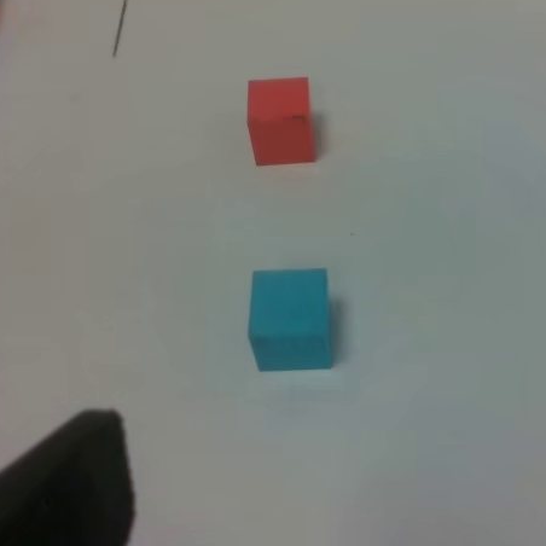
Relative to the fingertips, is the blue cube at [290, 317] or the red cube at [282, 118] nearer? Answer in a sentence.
From the fingertips, the nearer of the blue cube at [290, 317] and the red cube at [282, 118] is the blue cube.
